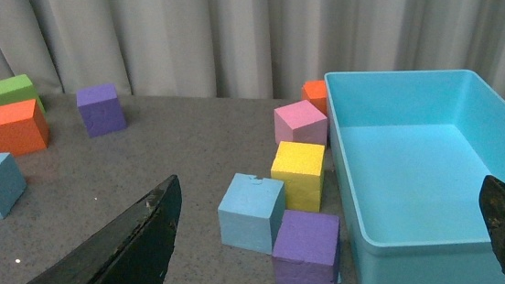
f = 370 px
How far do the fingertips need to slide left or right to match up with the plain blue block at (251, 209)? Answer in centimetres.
Probably 5.4 cm left.

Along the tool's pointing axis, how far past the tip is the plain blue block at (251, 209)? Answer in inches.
About 8.1 in.

